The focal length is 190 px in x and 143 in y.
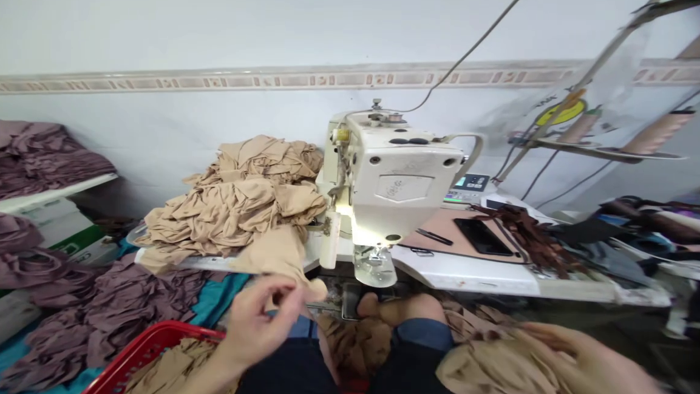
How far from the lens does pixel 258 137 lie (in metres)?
0.785

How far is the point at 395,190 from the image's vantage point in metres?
0.198

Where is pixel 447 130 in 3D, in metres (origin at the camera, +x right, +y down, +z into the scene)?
(0.385, -0.359, 0.856)

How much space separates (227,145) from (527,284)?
114.2 cm

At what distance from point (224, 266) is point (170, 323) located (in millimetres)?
625

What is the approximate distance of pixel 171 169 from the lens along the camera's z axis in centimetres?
110.6

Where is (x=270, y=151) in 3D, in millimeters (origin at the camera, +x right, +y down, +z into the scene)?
(-322, -244, 735)

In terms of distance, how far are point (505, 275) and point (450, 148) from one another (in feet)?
1.831

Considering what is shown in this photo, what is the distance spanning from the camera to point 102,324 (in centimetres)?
85.3

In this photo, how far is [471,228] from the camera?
3.630ft

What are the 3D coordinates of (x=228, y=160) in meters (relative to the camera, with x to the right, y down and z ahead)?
(-0.504, -0.199, 0.724)

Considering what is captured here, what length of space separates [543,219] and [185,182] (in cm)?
150.4

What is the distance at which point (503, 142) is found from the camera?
0.946 meters

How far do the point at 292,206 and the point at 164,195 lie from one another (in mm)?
1457

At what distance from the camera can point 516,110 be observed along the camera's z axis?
86.0 cm

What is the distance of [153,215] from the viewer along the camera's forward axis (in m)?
0.531

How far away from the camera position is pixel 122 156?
43.67 inches

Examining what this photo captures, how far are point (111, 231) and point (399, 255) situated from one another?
2805 millimetres
